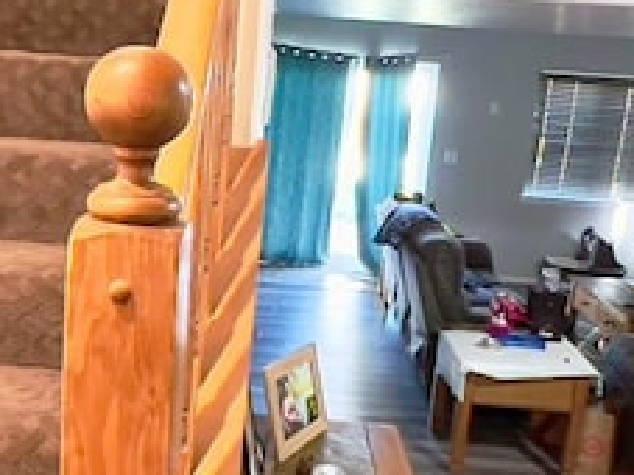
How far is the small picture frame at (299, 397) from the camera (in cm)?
235.4
